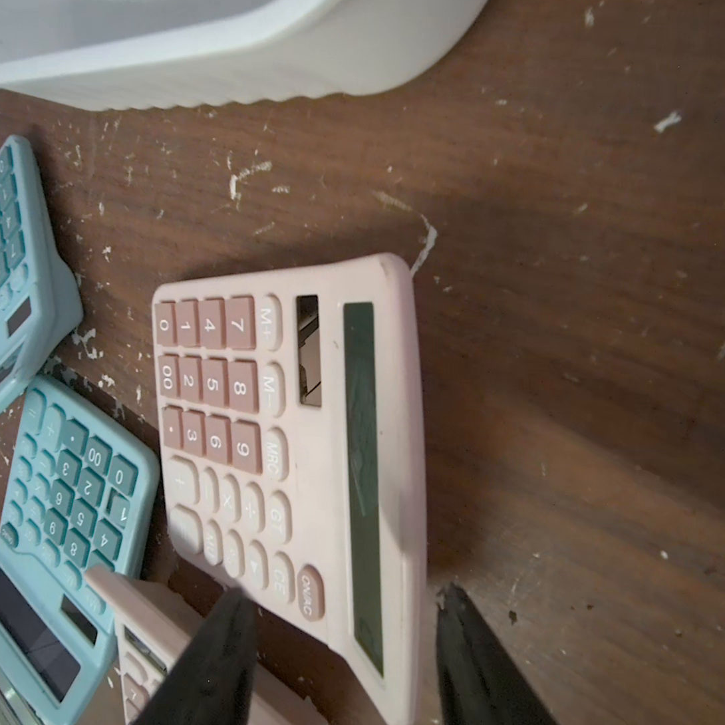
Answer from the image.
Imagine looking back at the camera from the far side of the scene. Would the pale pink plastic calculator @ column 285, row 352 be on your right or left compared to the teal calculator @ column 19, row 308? left
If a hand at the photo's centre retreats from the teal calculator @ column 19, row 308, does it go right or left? right
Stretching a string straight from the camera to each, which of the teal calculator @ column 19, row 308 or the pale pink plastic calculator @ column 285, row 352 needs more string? the teal calculator
